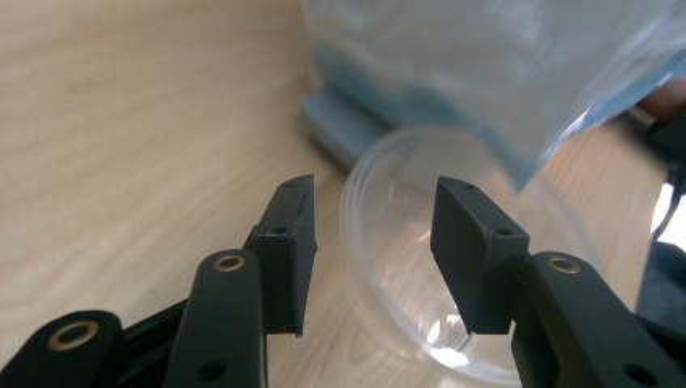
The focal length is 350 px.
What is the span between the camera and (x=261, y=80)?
0.852 feet

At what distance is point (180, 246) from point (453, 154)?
0.156 m

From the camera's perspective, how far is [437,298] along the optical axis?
0.202m

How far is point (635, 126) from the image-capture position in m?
0.377

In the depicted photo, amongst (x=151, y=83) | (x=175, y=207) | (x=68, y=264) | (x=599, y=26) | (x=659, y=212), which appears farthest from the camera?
(x=659, y=212)

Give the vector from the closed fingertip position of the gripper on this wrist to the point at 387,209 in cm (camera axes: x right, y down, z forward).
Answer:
(1.9, 0.7, 11.3)

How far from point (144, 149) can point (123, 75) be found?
6.5 centimetres

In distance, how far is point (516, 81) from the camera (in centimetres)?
12.5

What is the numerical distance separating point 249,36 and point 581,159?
12.20 inches

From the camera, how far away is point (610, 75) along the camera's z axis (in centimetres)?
10.7

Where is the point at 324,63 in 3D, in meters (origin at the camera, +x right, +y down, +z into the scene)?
(-0.012, -0.081, 0.217)

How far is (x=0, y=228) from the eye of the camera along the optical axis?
6.32 inches

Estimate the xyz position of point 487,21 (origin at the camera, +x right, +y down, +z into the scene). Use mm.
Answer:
(51, -61, 122)

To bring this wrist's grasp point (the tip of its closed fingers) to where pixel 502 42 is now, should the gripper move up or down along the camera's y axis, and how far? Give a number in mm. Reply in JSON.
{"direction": "up", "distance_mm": 55}

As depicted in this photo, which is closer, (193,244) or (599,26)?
(599,26)

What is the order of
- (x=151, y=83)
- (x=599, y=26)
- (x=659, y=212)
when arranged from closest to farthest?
(x=599, y=26), (x=151, y=83), (x=659, y=212)

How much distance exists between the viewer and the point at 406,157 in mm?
210

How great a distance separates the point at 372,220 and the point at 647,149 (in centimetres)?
33.4

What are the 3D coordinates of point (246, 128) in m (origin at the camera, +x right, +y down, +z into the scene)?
(-0.063, -0.044, 0.231)

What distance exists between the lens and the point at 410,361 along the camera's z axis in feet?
0.584

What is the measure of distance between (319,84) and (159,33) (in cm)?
12.8

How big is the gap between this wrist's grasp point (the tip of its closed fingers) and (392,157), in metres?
0.085

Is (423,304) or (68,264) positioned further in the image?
(423,304)

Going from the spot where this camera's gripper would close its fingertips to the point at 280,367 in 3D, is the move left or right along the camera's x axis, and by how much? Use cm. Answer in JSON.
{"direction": "left", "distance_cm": 3.8}

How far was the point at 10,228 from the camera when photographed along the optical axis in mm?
161

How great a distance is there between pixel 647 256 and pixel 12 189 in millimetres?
413

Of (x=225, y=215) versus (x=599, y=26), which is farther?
(x=225, y=215)
